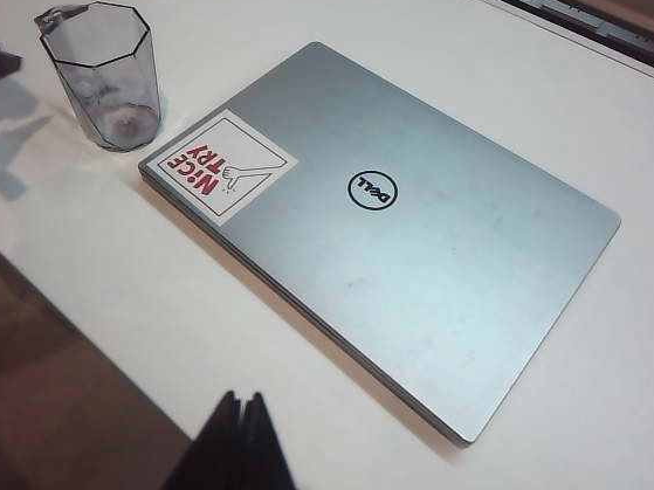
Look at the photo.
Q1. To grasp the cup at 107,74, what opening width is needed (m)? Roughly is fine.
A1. 0.07

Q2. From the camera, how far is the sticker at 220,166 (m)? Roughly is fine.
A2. 0.44

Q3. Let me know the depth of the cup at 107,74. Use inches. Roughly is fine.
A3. 16

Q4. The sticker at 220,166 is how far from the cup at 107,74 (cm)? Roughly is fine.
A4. 11

